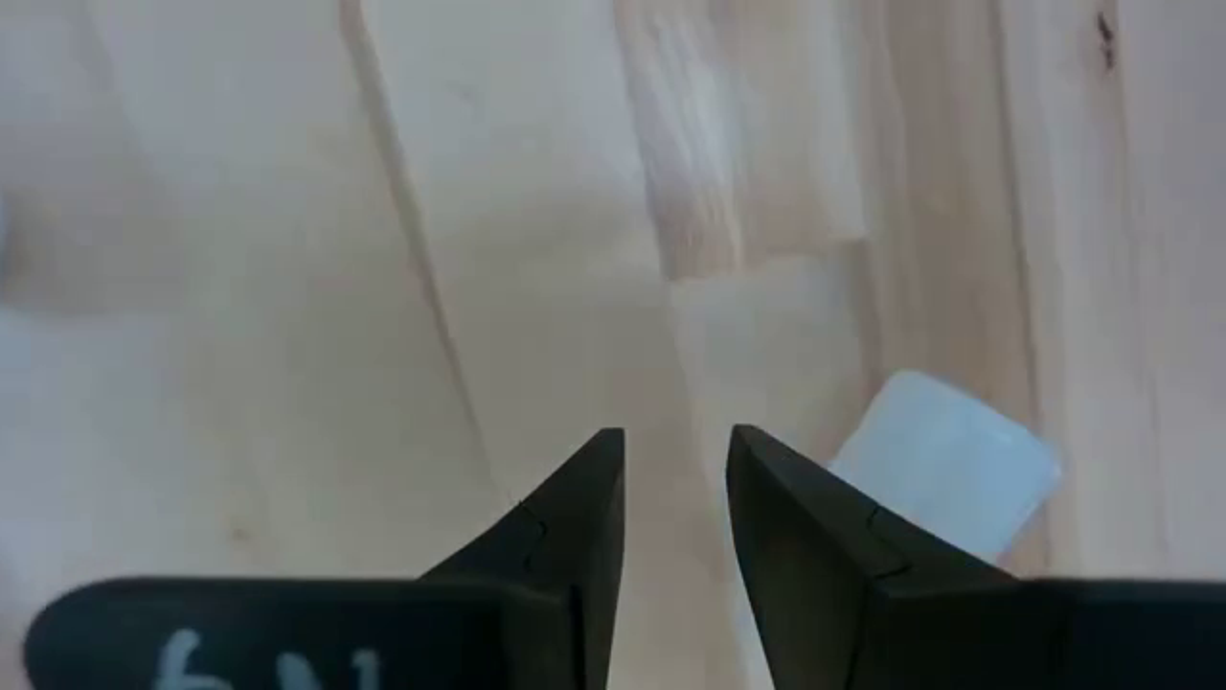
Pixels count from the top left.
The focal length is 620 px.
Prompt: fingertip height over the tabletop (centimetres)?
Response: 2.1 centimeters

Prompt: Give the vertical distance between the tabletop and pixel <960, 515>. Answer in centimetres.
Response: 2.5 centimeters

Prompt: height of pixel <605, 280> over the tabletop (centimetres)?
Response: 0.0 centimeters

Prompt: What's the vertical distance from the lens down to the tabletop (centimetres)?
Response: 12.3 centimeters

